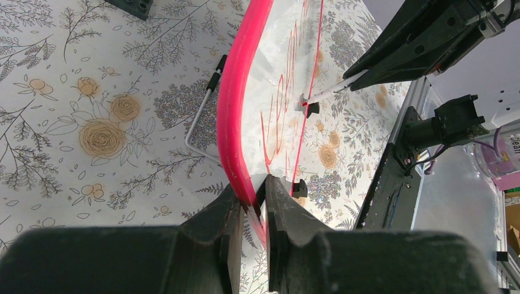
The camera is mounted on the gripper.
(1) distance left right from fingers to the marker located at (343, 85)? Measure in inches.
Solution: right 3.7 inches
(2) How far is the marker located at (343, 85) in front of your fingers, counting only the gripper's forward direction? Measure in inches.
Solution: about 6.4 inches
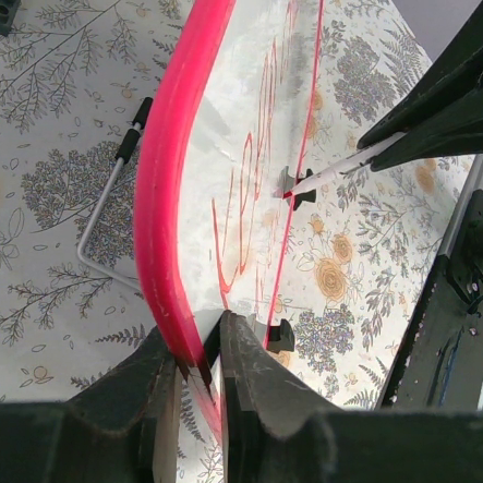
(3) distance left right from fingers to the marker located at (359, 160)? Measure in inches.
Solution: right 3.6 inches
(4) How far is the marker located at (359, 160) in front of your fingers, counting only the gripper's forward direction? Measure in inches.
Solution: about 6.0 inches
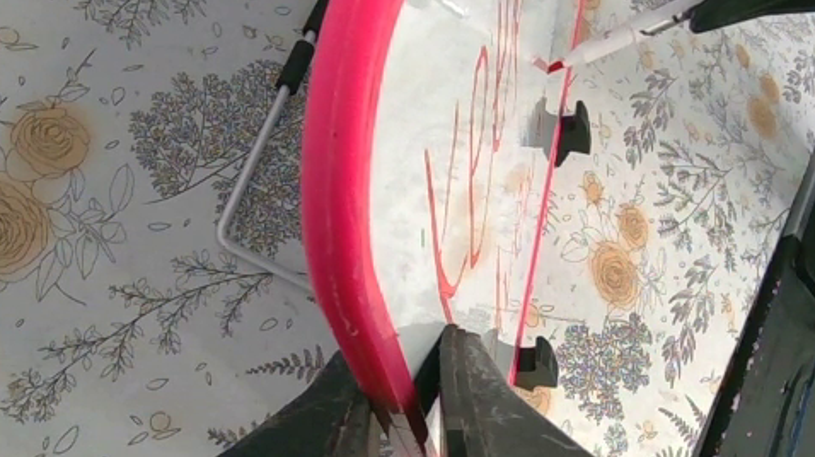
(5) distance left right from fingers to the marker located at (652, 23)? Measure in inches.
Solution: right 3.5 inches
(6) How far is the marker located at (652, 23) in front of your fingers, counting only the gripper's forward direction? Measure in inches.
Solution: about 6.6 inches
